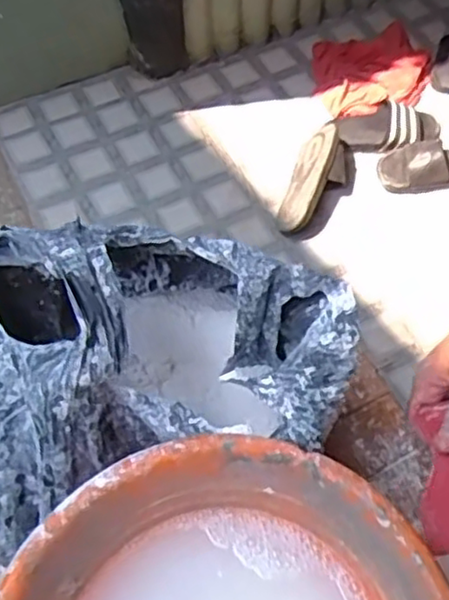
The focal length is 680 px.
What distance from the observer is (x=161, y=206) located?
4.364ft

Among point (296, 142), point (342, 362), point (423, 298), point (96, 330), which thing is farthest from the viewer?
point (296, 142)

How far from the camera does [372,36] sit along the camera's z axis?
1551mm

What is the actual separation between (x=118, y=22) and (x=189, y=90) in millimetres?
211

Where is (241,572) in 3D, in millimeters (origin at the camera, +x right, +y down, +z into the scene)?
(13, 185, 481)

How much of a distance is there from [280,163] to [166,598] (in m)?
1.05

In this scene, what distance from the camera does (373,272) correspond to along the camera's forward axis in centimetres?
127.1

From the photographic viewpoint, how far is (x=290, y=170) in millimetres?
1378

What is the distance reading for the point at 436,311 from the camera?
123.3 centimetres

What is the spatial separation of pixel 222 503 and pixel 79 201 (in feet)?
3.11

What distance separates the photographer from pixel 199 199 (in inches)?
52.73

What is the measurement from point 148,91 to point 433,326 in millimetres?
798

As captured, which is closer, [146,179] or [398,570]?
[398,570]

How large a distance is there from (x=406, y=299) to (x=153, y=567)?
2.876 feet

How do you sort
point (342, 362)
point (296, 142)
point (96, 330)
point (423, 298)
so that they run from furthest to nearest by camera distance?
point (296, 142), point (423, 298), point (342, 362), point (96, 330)

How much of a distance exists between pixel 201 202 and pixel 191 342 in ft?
2.49

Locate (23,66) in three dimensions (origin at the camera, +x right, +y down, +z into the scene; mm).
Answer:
(-415, -481, 1374)

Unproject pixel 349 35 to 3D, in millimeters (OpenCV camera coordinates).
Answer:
(299, -632, 1553)

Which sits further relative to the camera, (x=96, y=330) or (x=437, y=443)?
(x=437, y=443)

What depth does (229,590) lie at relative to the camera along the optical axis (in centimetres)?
47.6

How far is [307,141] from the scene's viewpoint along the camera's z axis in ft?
4.56

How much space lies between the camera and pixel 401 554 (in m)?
0.42
